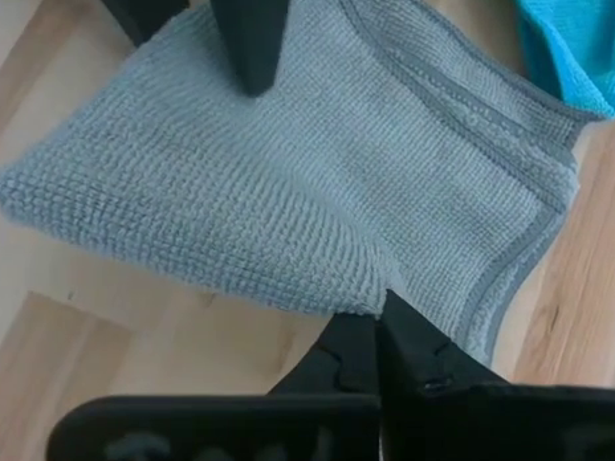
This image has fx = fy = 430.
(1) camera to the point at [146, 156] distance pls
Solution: Roughly 104 millimeters.
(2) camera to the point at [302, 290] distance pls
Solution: Roughly 99 millimeters.
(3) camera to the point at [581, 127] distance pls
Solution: Roughly 170 millimeters.
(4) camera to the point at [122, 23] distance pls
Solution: Roughly 138 millimeters.
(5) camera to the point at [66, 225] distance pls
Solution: Roughly 96 millimeters.
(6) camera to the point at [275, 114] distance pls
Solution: Roughly 139 millimeters.
